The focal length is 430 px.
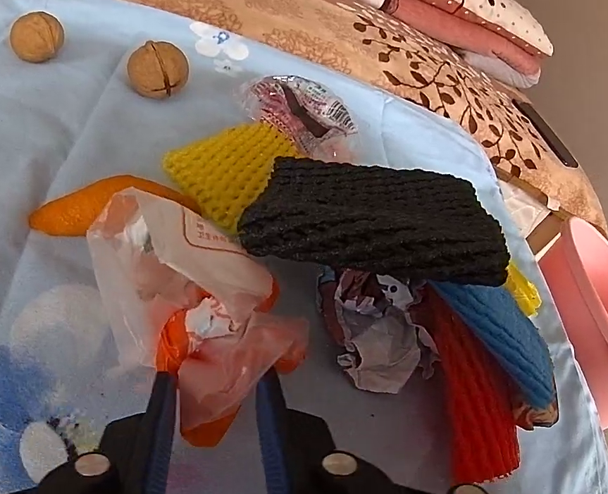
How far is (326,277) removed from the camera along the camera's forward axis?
0.20 metres

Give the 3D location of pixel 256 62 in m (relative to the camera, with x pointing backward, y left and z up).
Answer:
(-0.315, 0.032, 0.143)

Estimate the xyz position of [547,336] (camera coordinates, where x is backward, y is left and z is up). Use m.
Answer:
(-0.279, -0.183, -0.061)

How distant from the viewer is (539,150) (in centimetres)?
58.5

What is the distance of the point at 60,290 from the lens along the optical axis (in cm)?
13.6

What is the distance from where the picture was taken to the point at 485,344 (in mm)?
166

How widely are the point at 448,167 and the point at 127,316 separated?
12.53 inches

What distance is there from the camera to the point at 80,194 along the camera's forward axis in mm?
151

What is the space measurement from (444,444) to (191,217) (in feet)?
0.49

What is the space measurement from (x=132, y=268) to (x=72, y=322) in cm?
3.8

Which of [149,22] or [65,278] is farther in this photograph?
[149,22]

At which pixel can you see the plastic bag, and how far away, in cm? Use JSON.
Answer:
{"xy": [185, 257], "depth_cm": 12.1}

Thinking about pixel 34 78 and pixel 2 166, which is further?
pixel 34 78

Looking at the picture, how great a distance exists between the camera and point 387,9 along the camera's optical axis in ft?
2.07

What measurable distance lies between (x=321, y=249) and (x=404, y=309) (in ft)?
0.19

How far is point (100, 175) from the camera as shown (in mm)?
180

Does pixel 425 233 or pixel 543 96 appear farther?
pixel 543 96

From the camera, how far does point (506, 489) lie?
178 millimetres
